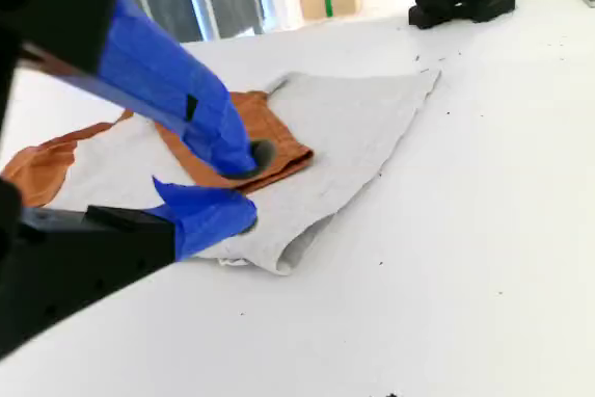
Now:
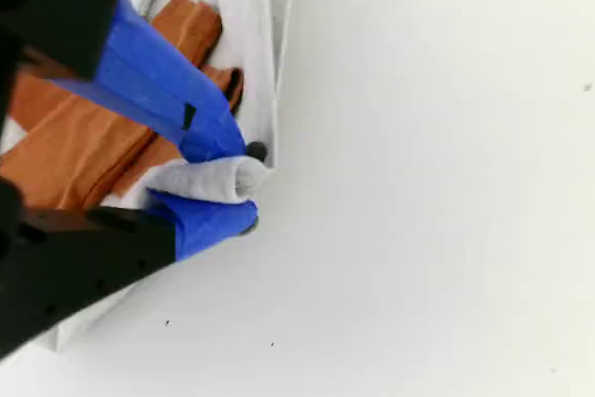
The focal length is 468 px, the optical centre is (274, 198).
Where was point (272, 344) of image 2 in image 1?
hidden
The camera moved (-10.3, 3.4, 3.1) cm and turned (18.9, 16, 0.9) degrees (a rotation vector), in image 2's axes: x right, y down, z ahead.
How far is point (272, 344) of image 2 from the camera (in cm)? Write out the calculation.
In image 1: hidden, so can't triangulate
Depth: about 20.3 cm
